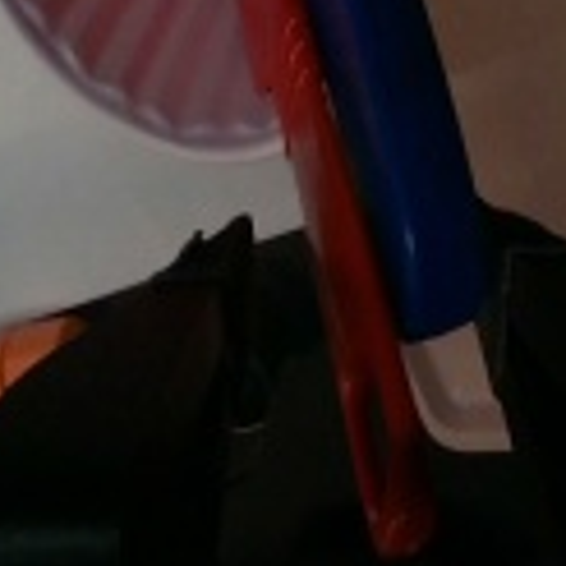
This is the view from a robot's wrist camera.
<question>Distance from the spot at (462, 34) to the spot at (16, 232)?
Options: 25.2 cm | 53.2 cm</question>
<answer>25.2 cm</answer>
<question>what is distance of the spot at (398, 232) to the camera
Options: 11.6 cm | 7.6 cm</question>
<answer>11.6 cm</answer>
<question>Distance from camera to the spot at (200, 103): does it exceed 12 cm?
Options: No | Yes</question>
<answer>Yes</answer>
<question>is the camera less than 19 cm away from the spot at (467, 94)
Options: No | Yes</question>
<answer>No</answer>
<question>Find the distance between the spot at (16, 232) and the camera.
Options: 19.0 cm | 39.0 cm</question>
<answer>39.0 cm</answer>
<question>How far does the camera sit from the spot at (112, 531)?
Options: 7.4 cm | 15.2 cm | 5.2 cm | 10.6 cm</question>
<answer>7.4 cm</answer>
